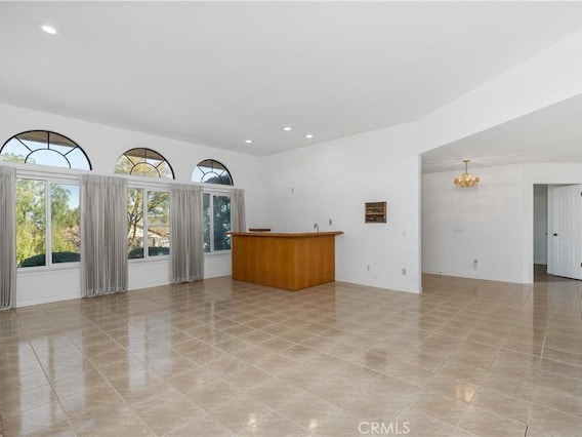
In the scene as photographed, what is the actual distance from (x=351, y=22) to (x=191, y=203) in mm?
5250

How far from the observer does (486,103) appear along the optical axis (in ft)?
13.1

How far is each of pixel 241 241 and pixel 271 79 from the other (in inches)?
158

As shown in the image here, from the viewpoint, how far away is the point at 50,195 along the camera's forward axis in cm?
539

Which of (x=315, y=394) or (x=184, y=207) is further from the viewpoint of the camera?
(x=184, y=207)

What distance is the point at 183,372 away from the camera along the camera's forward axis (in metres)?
2.78

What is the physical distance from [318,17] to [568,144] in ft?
16.0

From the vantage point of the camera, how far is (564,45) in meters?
2.96

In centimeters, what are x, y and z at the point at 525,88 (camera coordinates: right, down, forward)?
(260, -144, 342)

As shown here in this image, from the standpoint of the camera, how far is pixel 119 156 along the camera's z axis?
20.3ft

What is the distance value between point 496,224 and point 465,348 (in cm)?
478

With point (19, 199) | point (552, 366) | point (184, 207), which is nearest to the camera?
point (552, 366)

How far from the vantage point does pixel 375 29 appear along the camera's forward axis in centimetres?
292

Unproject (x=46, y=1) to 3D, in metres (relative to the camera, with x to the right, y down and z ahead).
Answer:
(-2.02, -1.79, 2.60)

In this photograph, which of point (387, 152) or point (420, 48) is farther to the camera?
point (387, 152)

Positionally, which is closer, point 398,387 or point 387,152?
point 398,387

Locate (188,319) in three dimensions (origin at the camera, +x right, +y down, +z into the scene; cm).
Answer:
(-142, 139, 432)

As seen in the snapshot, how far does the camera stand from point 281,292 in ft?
19.3

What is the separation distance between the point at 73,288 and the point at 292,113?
493cm

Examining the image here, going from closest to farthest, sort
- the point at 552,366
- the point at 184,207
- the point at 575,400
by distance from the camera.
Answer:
the point at 575,400
the point at 552,366
the point at 184,207

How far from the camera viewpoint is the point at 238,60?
3503 mm

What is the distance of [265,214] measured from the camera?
8.70 m

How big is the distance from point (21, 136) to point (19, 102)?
0.60 m
